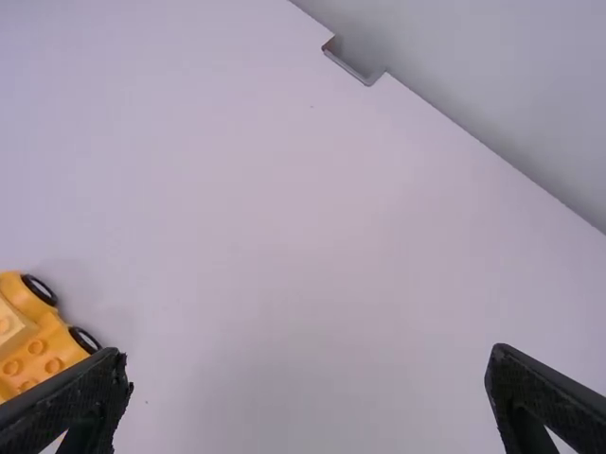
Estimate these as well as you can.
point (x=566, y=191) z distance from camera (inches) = 15
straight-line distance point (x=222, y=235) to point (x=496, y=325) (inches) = 9
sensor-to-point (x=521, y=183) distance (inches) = 14
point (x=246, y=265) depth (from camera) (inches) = 11
